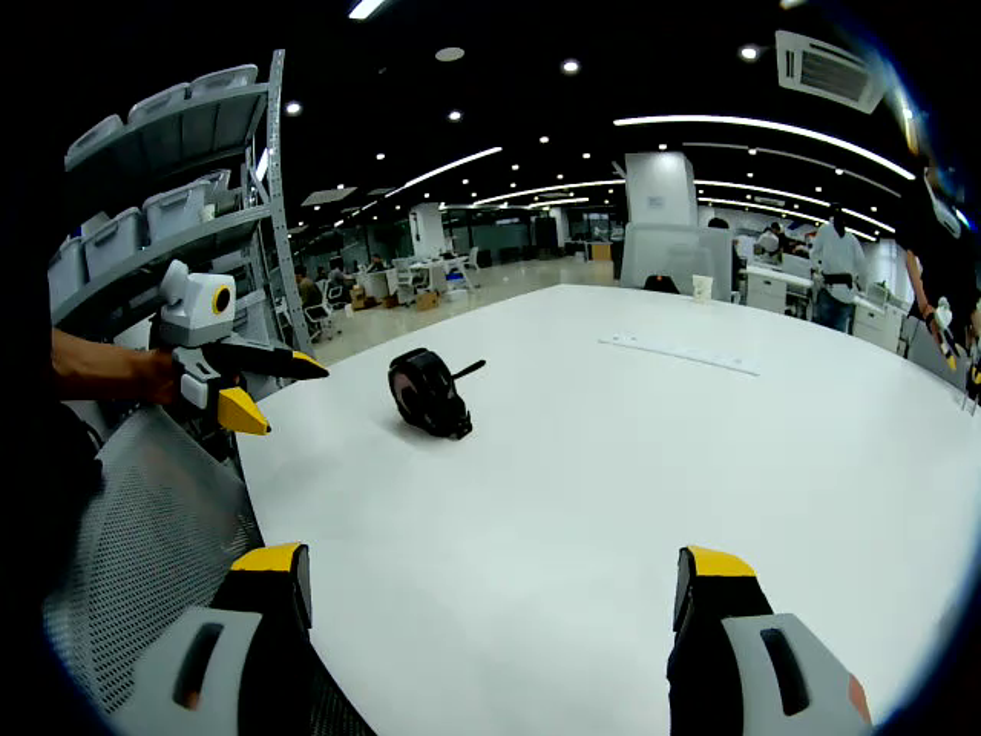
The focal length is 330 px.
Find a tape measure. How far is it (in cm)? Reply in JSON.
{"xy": [431, 391], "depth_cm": 32.7}
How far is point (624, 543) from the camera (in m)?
0.19
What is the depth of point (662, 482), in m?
0.24
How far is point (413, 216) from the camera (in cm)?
540.6
